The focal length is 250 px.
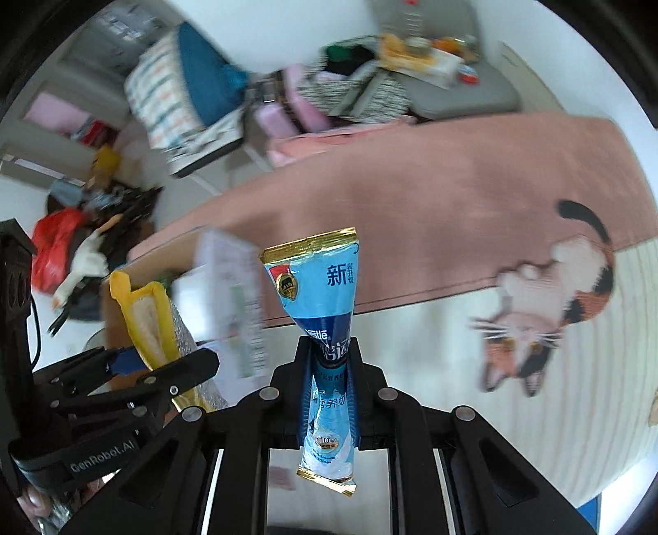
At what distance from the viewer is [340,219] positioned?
13.12 inches

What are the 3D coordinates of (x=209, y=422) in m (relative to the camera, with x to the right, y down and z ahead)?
(-0.038, 0.047, 0.066)

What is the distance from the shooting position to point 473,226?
0.275 metres

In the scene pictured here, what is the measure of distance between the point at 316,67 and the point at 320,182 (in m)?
0.784

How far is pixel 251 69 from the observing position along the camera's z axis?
2.465 ft

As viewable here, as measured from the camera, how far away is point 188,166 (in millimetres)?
929

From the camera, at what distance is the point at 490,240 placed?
26.7 cm

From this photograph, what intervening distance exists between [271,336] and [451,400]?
0.847ft

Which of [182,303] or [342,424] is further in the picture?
[182,303]

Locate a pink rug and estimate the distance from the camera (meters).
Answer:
(452, 214), 0.285 meters

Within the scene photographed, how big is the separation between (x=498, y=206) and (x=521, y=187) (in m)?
0.056

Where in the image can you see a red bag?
(54, 247)

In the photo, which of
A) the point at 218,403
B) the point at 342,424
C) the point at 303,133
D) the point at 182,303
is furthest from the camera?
the point at 303,133

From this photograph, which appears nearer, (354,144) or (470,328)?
(470,328)

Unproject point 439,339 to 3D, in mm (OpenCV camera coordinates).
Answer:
(134, 73, 275)

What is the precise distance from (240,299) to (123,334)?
1.127ft

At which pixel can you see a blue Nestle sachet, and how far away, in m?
(325, 305), 0.092 m

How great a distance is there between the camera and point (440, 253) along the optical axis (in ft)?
0.939

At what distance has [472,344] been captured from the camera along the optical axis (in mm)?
261

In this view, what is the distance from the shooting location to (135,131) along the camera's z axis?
230.2 cm
